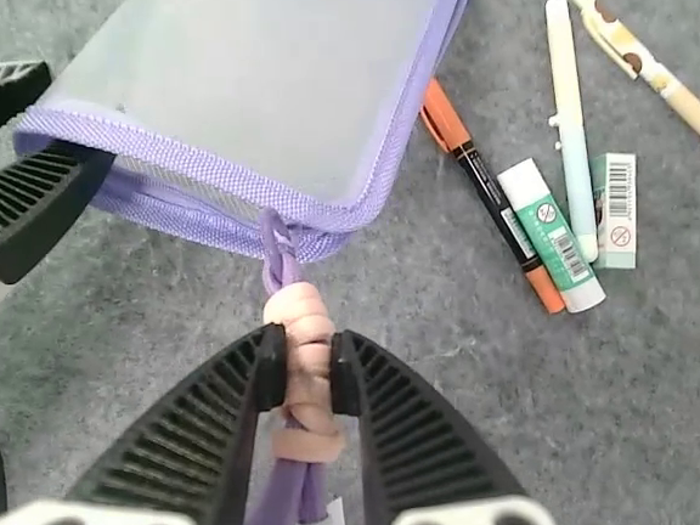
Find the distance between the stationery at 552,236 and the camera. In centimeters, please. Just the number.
27.7
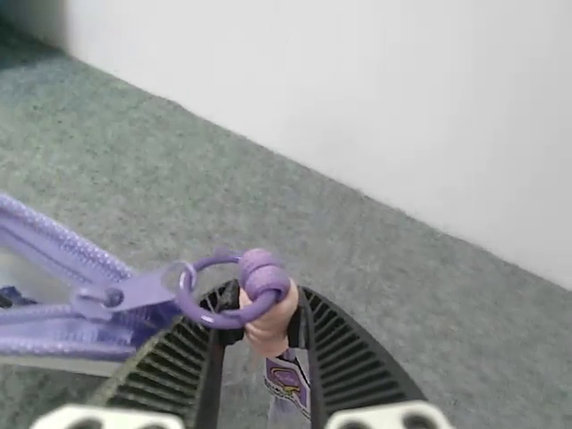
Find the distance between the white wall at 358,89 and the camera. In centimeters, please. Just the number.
43.1
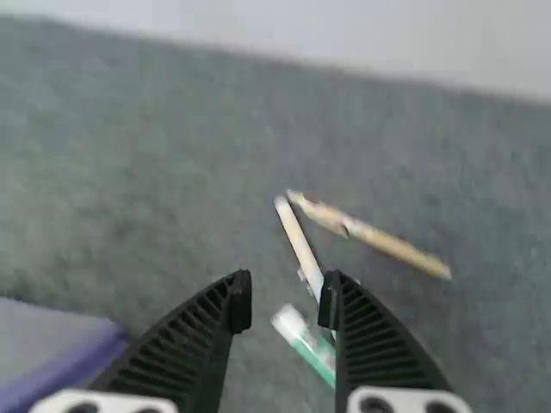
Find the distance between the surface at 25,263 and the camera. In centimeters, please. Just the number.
28.2
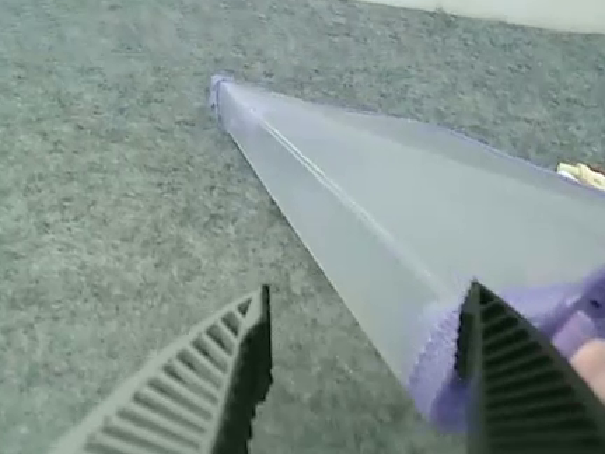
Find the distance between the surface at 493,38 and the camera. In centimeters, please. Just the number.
44.9
